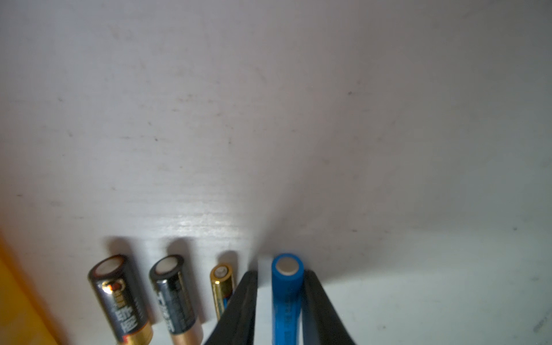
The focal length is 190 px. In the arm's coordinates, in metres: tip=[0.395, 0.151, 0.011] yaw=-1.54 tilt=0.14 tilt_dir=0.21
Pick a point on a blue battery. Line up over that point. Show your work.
Blue battery: at (286, 295)
Going straight down, the gripper lands at: (276, 282)
Error right in the image: about 0.004 m
Error up in the image: about 0.006 m (as if seen from straight overhead; perspective puts the point's pixel below the landing spot)
Image right, in the arm's axes = (cos(yaw), sin(yaw)) = (cos(-1.54), sin(-1.54)) = (0.031, -1.000)
Image up, in the arm's axes = (-sin(yaw), cos(yaw)) = (1.000, 0.031)
Move = error right * image right + error up * image up = 0.004 * (0.031, -1.000) + 0.006 * (1.000, 0.031) = (0.006, -0.004) m
New position = tip + move = (0.395, 0.151) + (0.006, -0.004) = (0.401, 0.147) m
Distance to move = sqrt(0.006^2 + (-0.004)^2) = 0.007 m
Lined up to begin with (within 0.02 m)? 0.007 < 0.02, so yes
